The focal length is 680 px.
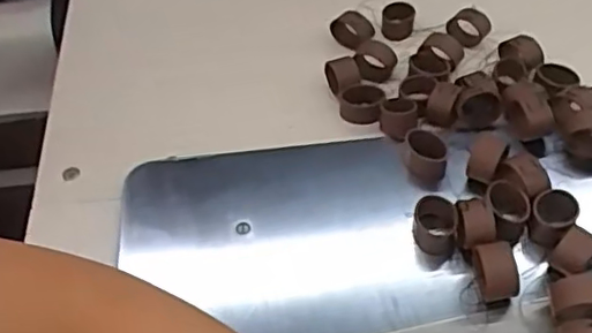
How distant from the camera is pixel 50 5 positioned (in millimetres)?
676

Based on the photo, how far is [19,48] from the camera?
65.6 cm

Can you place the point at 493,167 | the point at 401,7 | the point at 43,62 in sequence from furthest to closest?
the point at 43,62, the point at 401,7, the point at 493,167

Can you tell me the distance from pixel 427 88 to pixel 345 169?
0.302ft

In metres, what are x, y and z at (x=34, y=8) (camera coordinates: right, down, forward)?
(-0.252, -0.152, 0.668)

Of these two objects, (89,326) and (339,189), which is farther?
(339,189)

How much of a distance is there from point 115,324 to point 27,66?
44.0 cm

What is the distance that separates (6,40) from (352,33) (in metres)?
0.340

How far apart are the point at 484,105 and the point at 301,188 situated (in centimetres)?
14.0

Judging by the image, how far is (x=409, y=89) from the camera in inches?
19.48

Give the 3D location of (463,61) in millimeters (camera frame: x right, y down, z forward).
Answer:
(128, -80, 519)

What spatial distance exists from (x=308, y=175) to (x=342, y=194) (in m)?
0.027

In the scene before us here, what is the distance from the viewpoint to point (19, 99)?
2.232ft

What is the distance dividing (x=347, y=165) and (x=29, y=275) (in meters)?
0.226

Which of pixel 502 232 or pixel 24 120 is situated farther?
pixel 24 120

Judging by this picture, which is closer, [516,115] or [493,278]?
[493,278]

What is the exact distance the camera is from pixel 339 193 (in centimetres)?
44.9

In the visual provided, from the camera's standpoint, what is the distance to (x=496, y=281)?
37.2 cm

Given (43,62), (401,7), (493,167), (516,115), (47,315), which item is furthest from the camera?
(43,62)

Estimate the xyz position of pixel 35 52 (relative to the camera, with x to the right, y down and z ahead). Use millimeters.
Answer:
(-247, -108, 657)

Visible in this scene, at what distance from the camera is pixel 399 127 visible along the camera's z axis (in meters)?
0.470

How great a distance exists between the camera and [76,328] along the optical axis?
29.3 centimetres

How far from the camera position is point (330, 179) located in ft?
1.496
